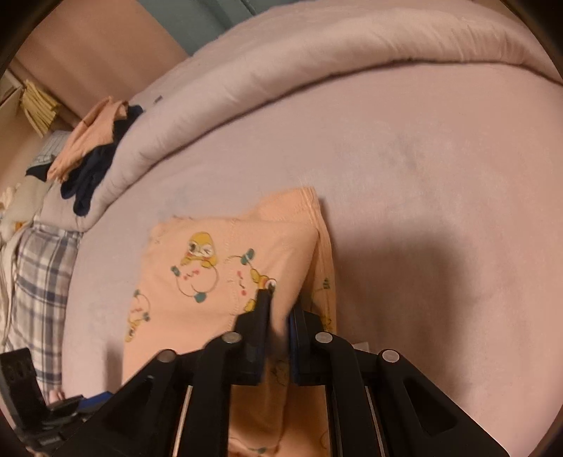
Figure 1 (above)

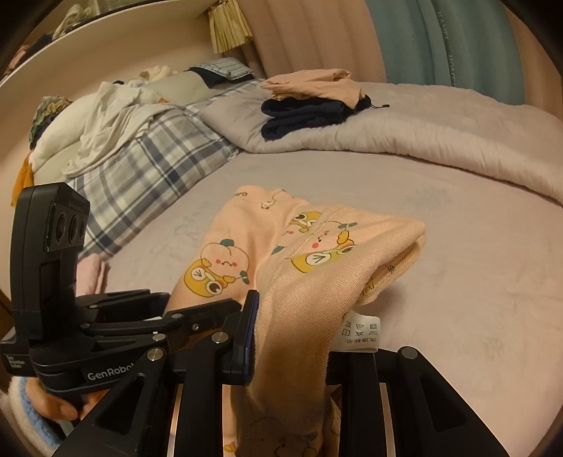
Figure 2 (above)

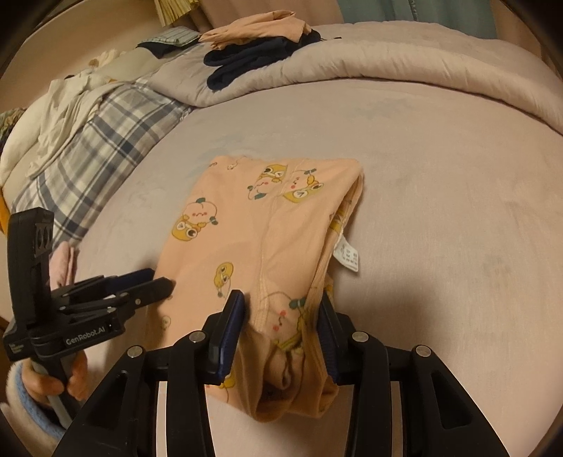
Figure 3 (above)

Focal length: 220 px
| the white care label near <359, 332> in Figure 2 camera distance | 77 mm. |
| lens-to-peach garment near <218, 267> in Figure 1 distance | 123 mm. |
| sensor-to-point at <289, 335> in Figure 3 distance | 98 mm. |
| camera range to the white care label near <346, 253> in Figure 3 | 131 mm. |
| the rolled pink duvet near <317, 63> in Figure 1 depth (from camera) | 167 mm. |
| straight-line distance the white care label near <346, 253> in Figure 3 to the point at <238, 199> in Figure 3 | 109 mm. |
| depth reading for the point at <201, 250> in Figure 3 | 172 mm. |
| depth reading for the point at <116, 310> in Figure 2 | 118 mm. |
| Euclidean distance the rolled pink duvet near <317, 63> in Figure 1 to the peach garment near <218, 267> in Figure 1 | 219 mm. |
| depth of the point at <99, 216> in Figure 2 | 431 mm. |
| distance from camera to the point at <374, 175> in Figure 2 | 387 mm. |
